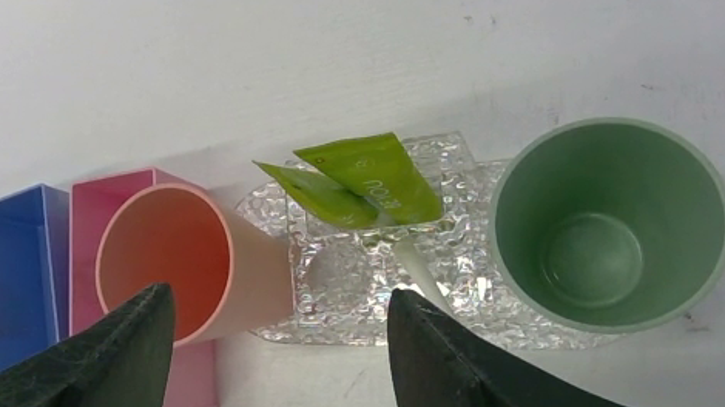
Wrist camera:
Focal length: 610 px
### From the wrist camera, does the pink cup located at (239,296) show up left or right of the gripper? Reply in plain English.
In the photo, the pink cup located at (239,296) is found to the left of the gripper.

### gripper to the green cup located at (610,222): go left or go right? Reply in plain English.
Aligning the TCP with the green cup located at (610,222) requires a shift to the right.

### Is the green cup located at (610,222) beyond where the jaws end up after a 300 millimeters advance along their pointing direction? (yes/no)
No.

### How far is the pink cup located at (239,296) in front of your fingers, counting only the direction they point in millimetres? No need to be exact. Reply in plain English.
The forward offset of the pink cup located at (239,296) from the gripper's fingertips along the gripper's axis is 93 millimeters.

